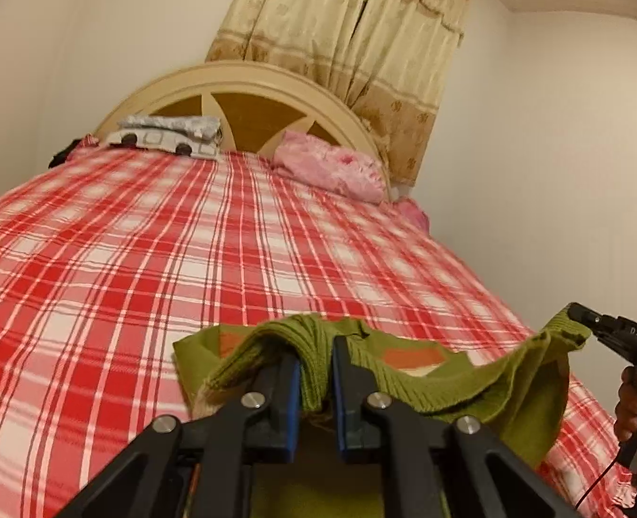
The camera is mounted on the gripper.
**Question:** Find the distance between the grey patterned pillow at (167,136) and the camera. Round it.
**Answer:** Roughly 44 in

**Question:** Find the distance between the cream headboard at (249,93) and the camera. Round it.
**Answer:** Roughly 55 in

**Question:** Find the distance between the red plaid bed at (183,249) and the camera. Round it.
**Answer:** Roughly 19 in

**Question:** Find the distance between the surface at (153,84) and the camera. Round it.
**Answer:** Roughly 48 in

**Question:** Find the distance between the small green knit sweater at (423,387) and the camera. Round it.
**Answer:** Roughly 4 in

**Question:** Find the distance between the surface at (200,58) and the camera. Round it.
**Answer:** Roughly 50 in

